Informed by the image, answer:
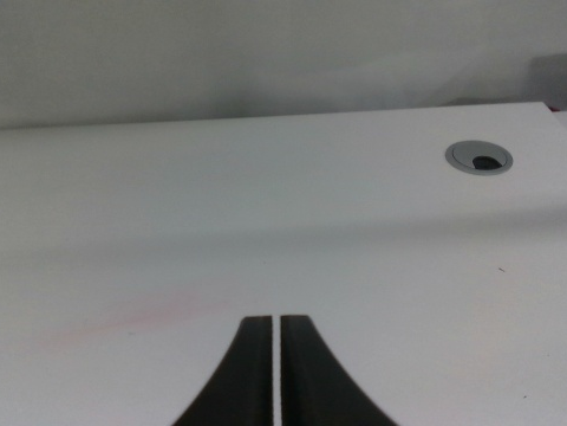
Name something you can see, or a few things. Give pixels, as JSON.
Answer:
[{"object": "round cable grommet", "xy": [477, 156]}]

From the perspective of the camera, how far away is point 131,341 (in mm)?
333

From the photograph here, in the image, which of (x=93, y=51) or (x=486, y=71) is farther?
(x=486, y=71)

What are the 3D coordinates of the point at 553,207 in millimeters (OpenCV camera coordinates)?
(213, -4, 439)

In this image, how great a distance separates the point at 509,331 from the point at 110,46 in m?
0.428

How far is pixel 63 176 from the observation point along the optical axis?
1.600 ft

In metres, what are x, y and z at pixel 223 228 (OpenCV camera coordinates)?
(-0.047, 0.013, 0.422)

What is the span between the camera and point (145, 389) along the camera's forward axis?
1.000 ft

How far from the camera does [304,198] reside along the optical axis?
0.452 metres

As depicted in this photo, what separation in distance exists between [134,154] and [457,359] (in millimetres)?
345

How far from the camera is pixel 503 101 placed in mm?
637

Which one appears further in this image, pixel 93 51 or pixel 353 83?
pixel 353 83

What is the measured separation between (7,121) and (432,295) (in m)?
0.455

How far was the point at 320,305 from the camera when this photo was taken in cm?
35.5

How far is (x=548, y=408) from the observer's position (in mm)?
298

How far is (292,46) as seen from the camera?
550mm

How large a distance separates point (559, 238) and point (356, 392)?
377 millimetres

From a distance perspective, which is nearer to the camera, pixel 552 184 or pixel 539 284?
pixel 539 284
